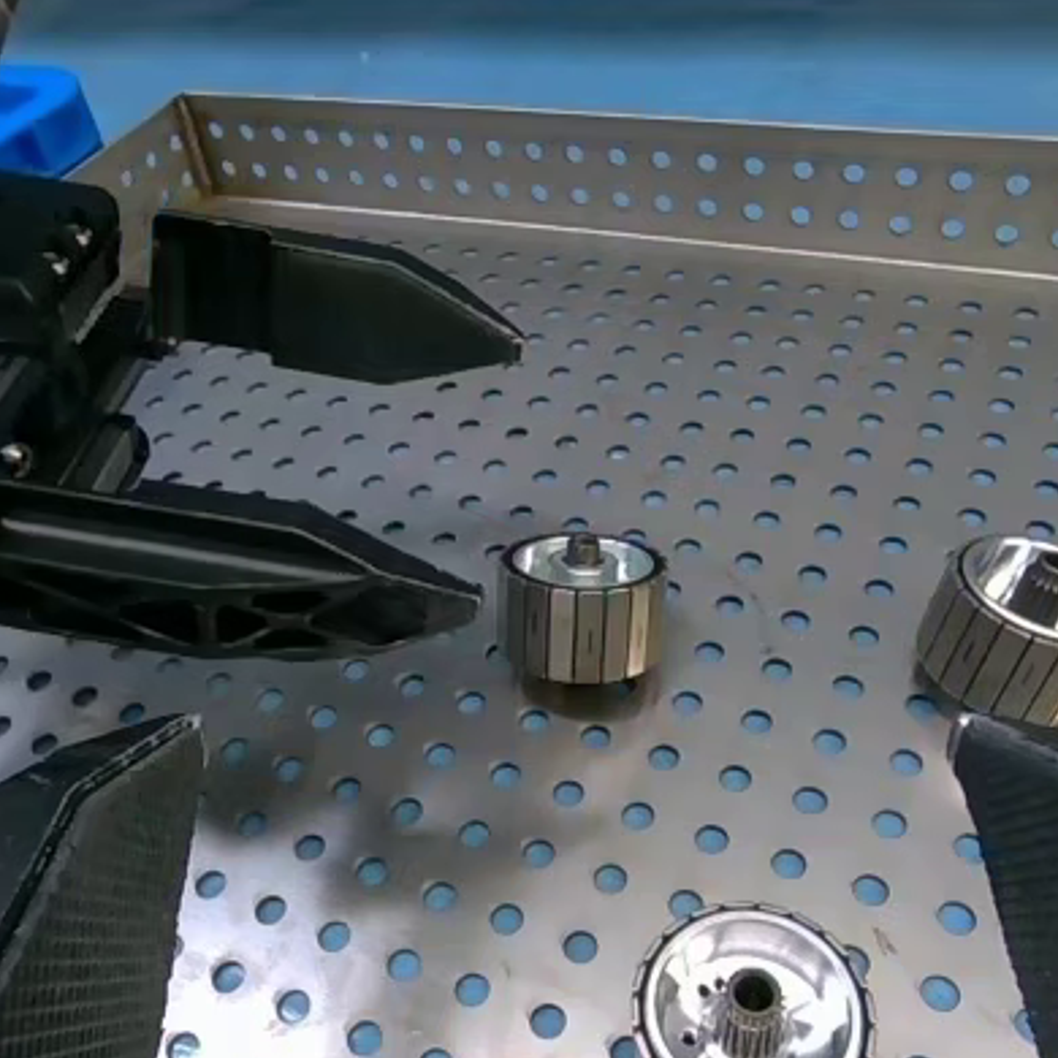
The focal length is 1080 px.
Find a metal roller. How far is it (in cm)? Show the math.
Pixel: (584, 598)
Edge pixels: (503, 604), (660, 611)
Apparent size = sqrt((660 - 503)**2 + (611 - 604)**2) = 157 px
Actual size ~ 3.2 cm
Depth = focal length * actual size / apparent size = 1080 * 3.2 / 157 = 22.0 cm
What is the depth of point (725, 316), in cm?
32.7
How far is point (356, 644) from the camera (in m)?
0.162
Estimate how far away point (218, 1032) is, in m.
0.194
